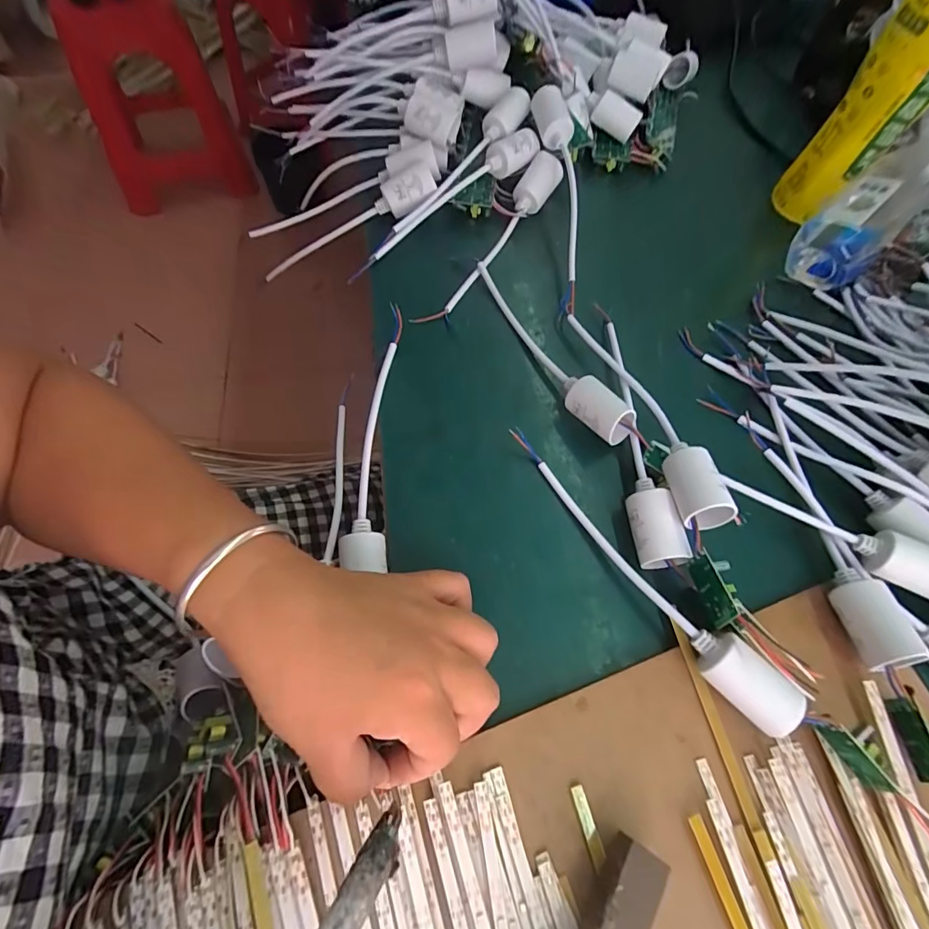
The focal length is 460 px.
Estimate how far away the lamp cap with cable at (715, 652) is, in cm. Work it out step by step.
Endpoints: (512, 436), (807, 705)
True size ≈ 23.1 cm
Apparent size = √((807 − 512)² + (705 − 436)²) = 399 px
Depth = focal length × true size ÷ apparent size = 460 × 23.1 ÷ 399 = 26.6 cm
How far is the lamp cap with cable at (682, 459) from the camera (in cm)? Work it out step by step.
Endpoints: (577, 319), (699, 530)
True size ≈ 16.2 cm
Apparent size = √((699 − 577)² + (530 − 319)²) = 244 px
Depth = focal length × true size ÷ apparent size = 460 × 16.2 ÷ 244 = 30.5 cm
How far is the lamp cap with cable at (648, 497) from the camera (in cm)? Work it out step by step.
Endpoints: (604, 313), (668, 567)
True size ≈ 17.9 cm
Apparent size = √((668 − 604)² + (567 − 313)²) = 262 px
Depth = focal length × true size ÷ apparent size = 460 × 17.9 ÷ 262 = 31.4 cm
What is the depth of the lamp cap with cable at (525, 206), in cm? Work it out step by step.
Endpoints: (557, 157), (431, 322)
True size ≈ 17.5 cm
Apparent size = √((557 − 431)² + (322 − 157)²) = 208 px
Depth = focal length × true size ÷ apparent size = 460 × 17.5 ÷ 208 = 38.7 cm
